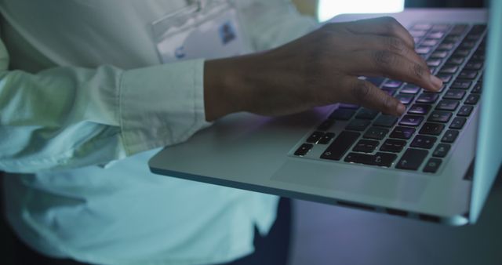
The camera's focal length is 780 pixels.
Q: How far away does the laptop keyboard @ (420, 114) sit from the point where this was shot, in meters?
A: 0.642m
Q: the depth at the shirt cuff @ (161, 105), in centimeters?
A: 65.4cm
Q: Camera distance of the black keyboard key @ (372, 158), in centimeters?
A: 59.4cm
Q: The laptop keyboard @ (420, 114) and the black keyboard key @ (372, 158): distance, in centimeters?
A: 7.6cm
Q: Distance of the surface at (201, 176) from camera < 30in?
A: yes
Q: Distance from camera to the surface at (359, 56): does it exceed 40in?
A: no
